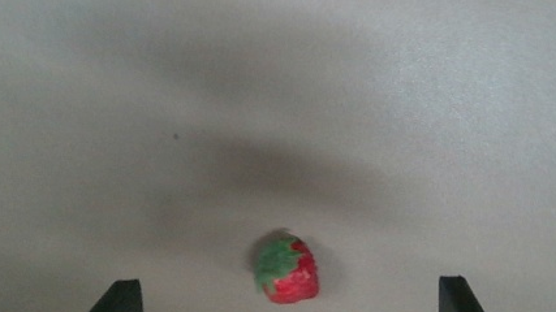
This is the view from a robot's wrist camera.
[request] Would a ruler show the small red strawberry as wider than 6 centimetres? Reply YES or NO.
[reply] NO.
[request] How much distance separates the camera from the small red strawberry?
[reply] About 24.8 centimetres.
